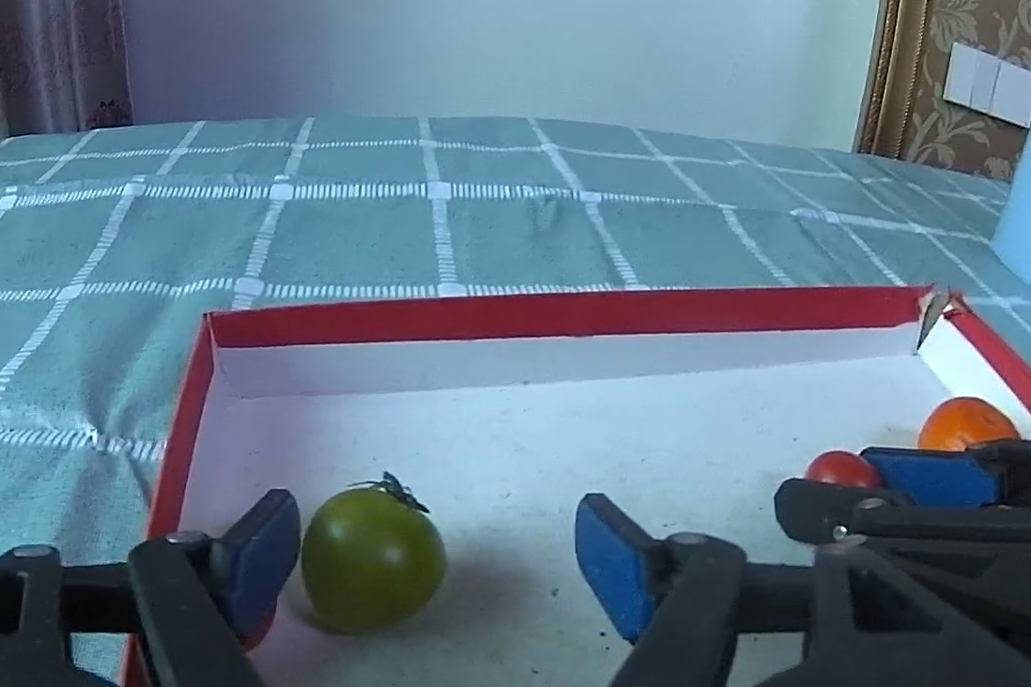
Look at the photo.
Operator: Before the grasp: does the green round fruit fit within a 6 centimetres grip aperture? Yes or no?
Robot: yes
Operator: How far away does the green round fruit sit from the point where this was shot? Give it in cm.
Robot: 14.5
